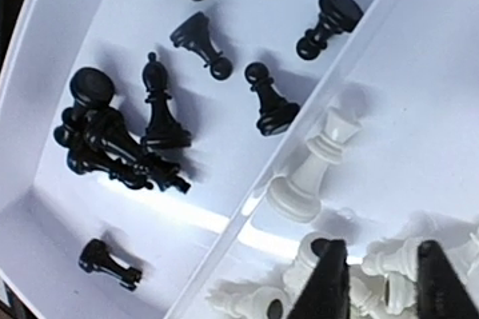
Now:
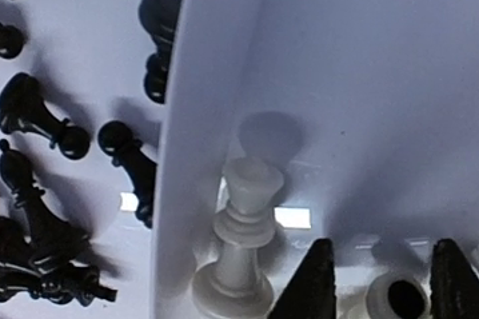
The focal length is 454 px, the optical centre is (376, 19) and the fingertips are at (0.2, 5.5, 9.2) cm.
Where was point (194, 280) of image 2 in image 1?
[271, 183]
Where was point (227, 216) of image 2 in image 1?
[320, 140]
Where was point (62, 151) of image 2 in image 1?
[211, 71]
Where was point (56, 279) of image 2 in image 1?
[147, 164]
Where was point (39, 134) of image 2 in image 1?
[200, 55]
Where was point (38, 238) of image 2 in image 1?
[154, 126]
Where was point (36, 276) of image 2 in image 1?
[128, 159]
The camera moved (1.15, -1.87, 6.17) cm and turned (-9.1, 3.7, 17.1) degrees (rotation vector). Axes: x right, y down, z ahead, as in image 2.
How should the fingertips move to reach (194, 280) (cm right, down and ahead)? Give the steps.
In image 1: (271, 183)
Lens distortion: too large to triangulate
Estimated depth: about 8.3 cm
Right of the camera: about -4.0 cm
Down from the camera: about 5.8 cm
Offset = (right, down, depth) - fingertips = (-4.0, 5.8, 8.3) - (0.2, 5.5, 9.2) = (-4.2, 0.3, -0.9) cm
If I closed now, would that point be between the fingertips? maybe
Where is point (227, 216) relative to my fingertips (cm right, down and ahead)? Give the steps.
In image 1: (320, 140)
Lens distortion: too large to triangulate
Estimated depth: about 8.3 cm
Right of the camera: about -3.0 cm
Down from the camera: about 4.0 cm
Offset = (right, down, depth) - fingertips = (-3.0, 4.0, 8.3) - (0.2, 5.5, 9.2) = (-3.2, -1.5, -0.9) cm
If I closed now, would that point be between the fingertips? maybe
